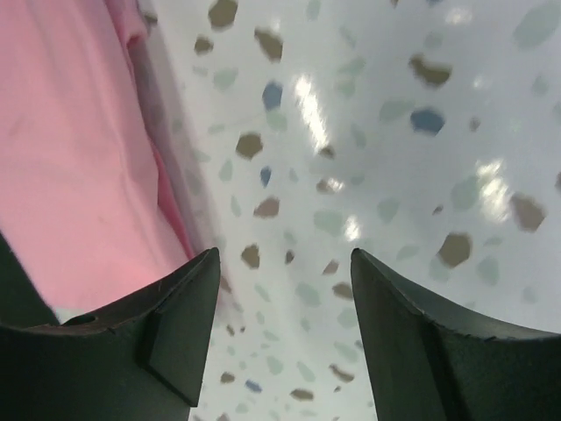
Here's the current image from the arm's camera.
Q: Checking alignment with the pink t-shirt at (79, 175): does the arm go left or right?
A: left
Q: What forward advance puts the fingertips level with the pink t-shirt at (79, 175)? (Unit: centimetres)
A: roughly 8.3 centimetres
